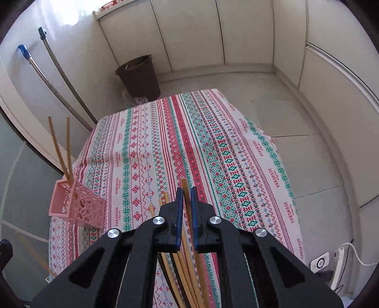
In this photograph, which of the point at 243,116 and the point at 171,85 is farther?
the point at 171,85

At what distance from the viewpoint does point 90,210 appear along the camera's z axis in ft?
0.73

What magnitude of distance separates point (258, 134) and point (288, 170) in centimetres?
33.1

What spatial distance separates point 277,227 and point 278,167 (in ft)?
0.39

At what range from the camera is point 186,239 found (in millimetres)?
209

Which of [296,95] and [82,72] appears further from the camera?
[296,95]

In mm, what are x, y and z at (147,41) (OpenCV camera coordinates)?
(-277, -814, 762)

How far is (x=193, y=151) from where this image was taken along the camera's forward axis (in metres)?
0.29

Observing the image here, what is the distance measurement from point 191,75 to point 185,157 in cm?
97.8

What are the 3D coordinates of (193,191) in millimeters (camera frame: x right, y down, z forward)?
(6, 28, 118)

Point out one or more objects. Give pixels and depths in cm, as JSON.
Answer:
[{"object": "pink basket", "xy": [78, 204], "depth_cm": 19.5}]

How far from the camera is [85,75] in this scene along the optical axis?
1.927ft

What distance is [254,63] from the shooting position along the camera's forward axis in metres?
0.88

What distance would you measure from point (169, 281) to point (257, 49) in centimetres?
128.0

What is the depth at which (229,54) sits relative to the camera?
2.762 feet

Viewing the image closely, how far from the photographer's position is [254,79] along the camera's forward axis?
89.4 cm

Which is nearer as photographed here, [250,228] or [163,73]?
[250,228]

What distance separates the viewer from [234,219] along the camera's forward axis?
21.3cm
